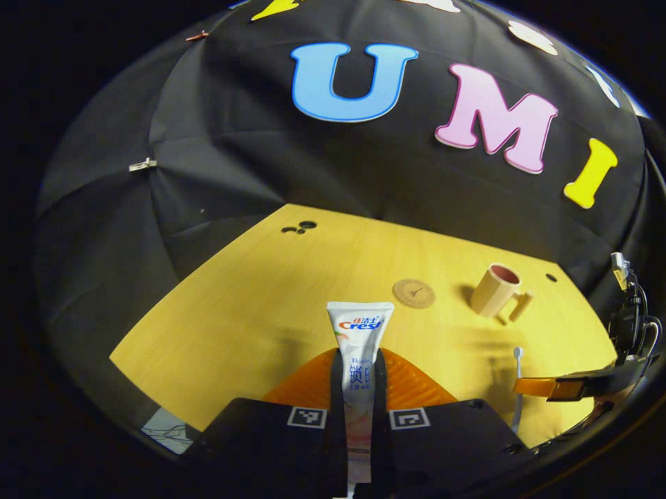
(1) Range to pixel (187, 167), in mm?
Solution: 543
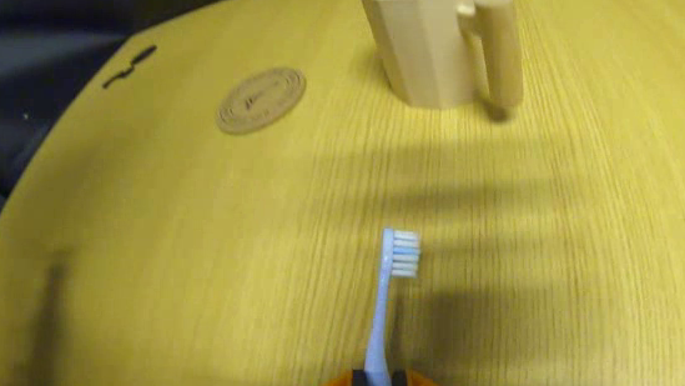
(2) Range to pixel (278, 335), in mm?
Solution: 202
